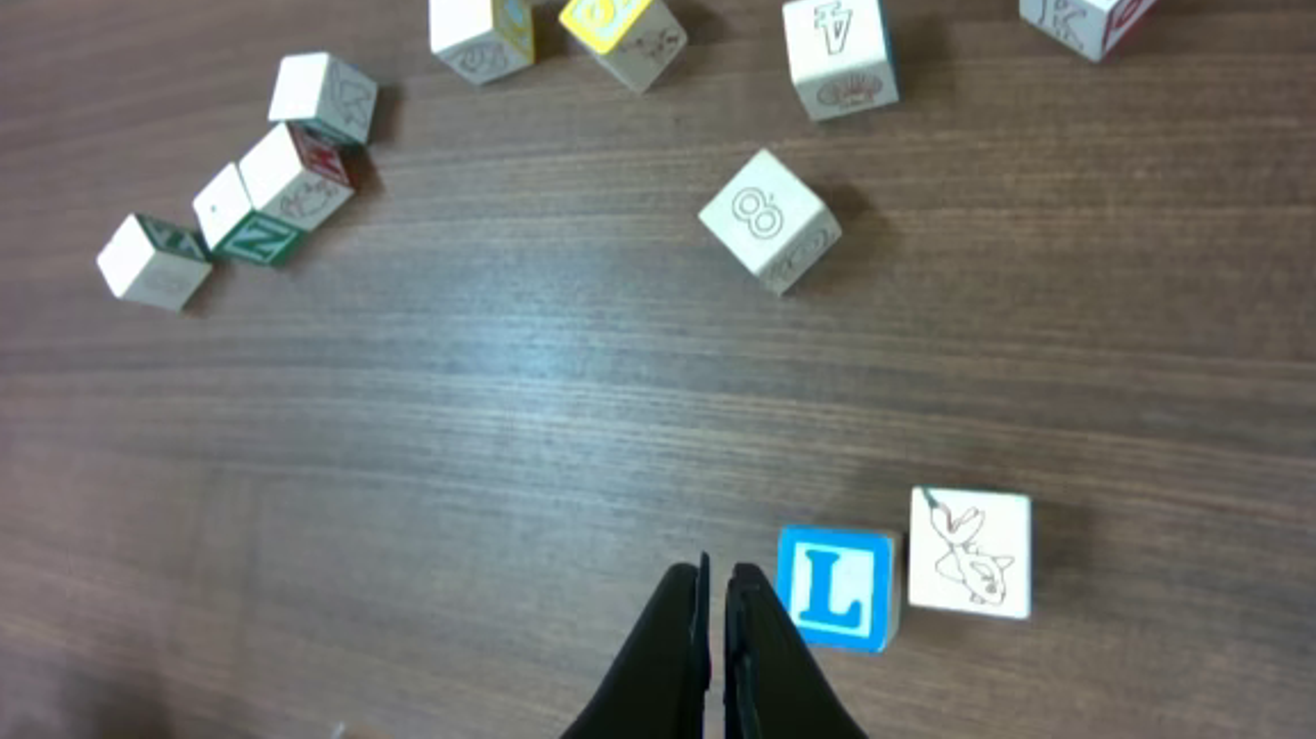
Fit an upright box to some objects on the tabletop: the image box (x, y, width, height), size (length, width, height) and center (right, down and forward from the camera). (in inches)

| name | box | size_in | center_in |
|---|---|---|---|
| white wooden block | [700, 151, 142, 143] | [1.2, 1.2, 1.3] | [1.5, -1.8, 9.3] |

